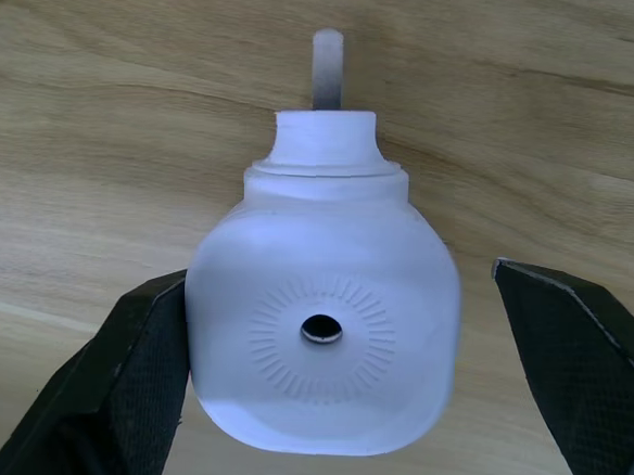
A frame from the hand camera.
| farther target (the spot at [512, 248], the mosquito repellent heater located at [322, 332]) | The spot at [512, 248]. |
| the spot at [339, 331] depth estimate | 0.086 m. |
| Euclidean distance the mosquito repellent heater located at [322, 332] to the spot at [313, 423] | 0.019 m. |
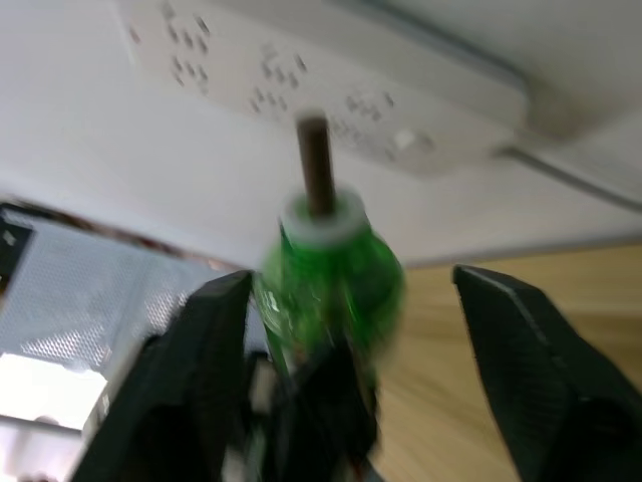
| farther target (the spot at [272, 53], the spot at [214, 319]) | The spot at [272, 53]. |
| the spot at [337, 59] depth estimate | 0.161 m. |
| Euclidean distance the spot at [391, 151] to the spot at [272, 53] | 0.086 m. |
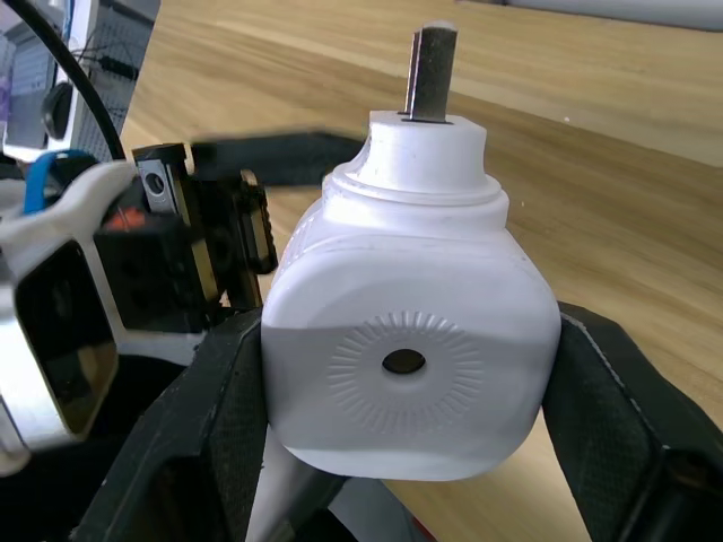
| farther target (the spot at [215, 182], the spot at [494, 395]) | The spot at [215, 182]. |
| the mosquito repellent heater located at [408, 350] depth estimate | 0.084 m. |
| Euclidean distance the mosquito repellent heater located at [408, 350] to the spot at [215, 182] | 0.085 m. |
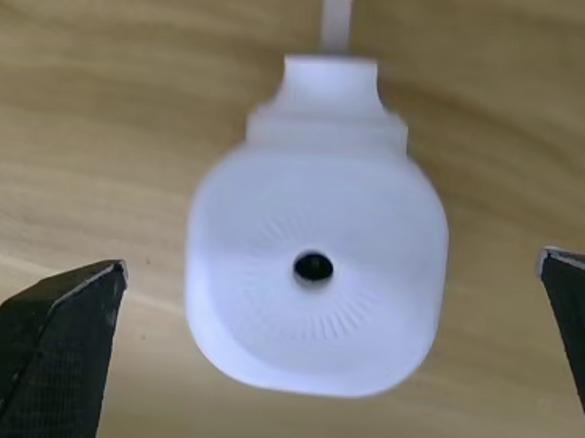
| farther target (the spot at [355, 297], the spot at [124, 169]) | The spot at [124, 169]. |
| the heater located at [315, 291] depth estimate | 0.120 m. |
| Euclidean distance the spot at [355, 297] to the heater located at [315, 291] | 0.008 m. |
